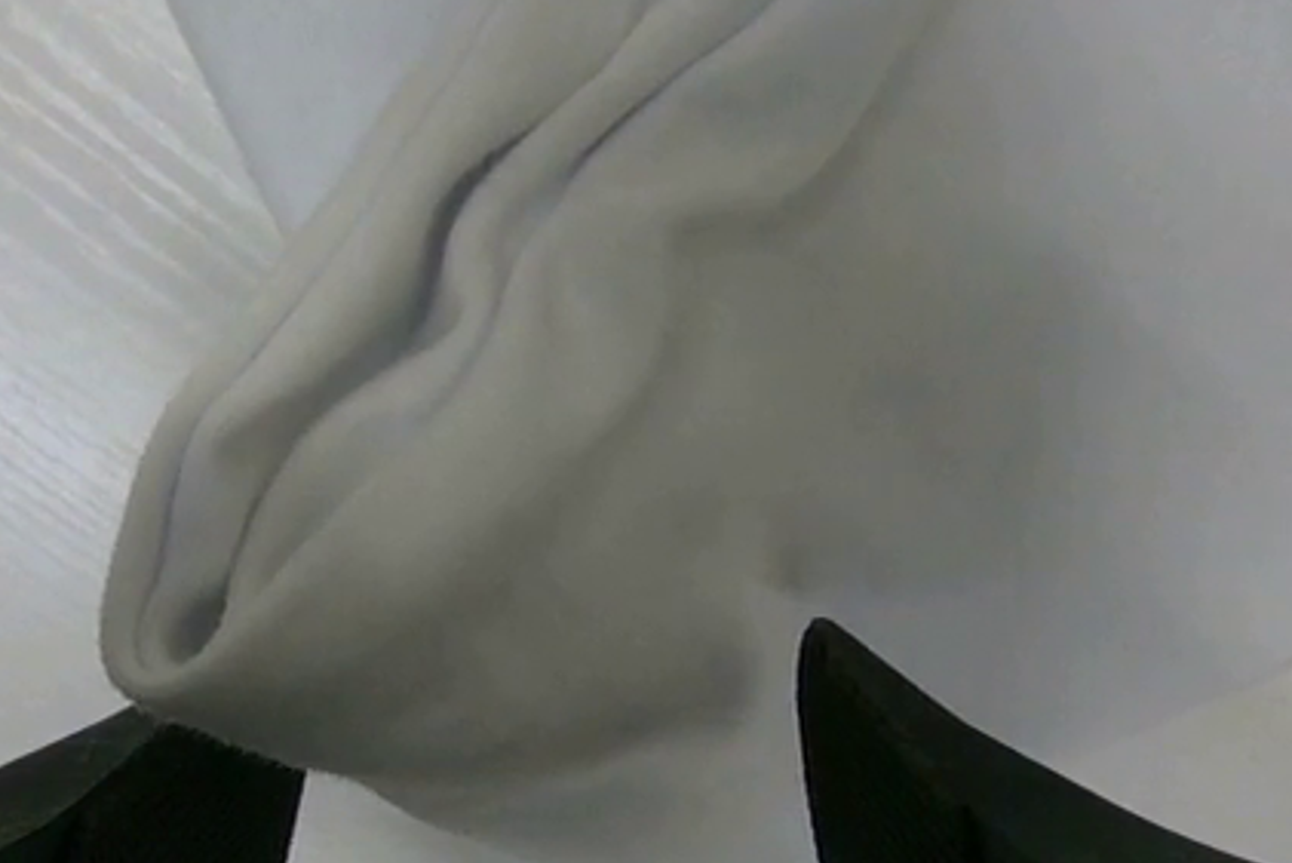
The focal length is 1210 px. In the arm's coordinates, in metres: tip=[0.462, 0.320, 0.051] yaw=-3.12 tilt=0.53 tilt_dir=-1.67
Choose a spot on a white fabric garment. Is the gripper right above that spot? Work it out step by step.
White fabric garment: at (965, 204)
Spot straight below the gripper: (552, 621)
Gap right in the image ≈ 0.057 m
Gap up in the image ≈ 0.050 m
Image right, in the arm's axes = (cos(yaw), sin(yaw)) = (cos(-3.12), sin(-3.12)) = (-1.000, -0.022)
Image up, in the arm's axes = (-sin(yaw), cos(yaw)) = (0.022, -1.000)
Move = gap right × image right + gap up × image up = 0.057 × (-1.000, -0.022) + 0.050 × (0.022, -1.000) = (-0.056, -0.051) m
Goal = tip + move = (0.462, 0.320) + (-0.056, -0.051) = (0.406, 0.269) m
Length of the move = √((-0.056)² + (-0.051)²) = 0.076 m
Lined up (within 0.02 m)? 0.076 ≥ 0.02, so no
